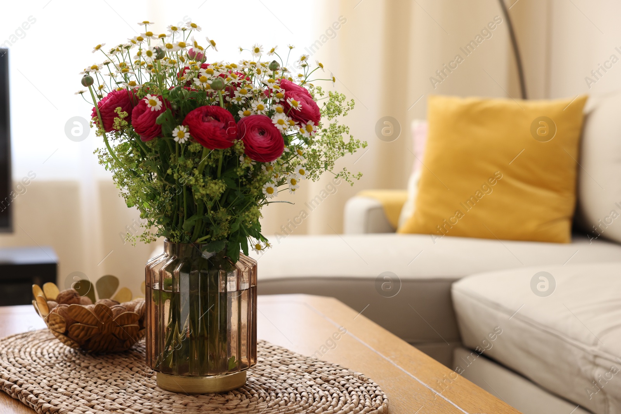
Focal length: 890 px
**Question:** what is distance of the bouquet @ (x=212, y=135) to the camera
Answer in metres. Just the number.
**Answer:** 1.06

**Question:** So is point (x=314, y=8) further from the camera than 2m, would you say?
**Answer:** yes

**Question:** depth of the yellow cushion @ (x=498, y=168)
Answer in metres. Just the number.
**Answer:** 2.49

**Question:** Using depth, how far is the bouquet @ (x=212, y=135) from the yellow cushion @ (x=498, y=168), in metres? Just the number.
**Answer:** 1.56

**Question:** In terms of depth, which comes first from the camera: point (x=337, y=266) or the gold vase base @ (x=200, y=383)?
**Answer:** gold vase base @ (x=200, y=383)

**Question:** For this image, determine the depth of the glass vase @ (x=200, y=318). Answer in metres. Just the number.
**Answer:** 1.13

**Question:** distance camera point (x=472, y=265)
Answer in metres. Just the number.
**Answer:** 2.12

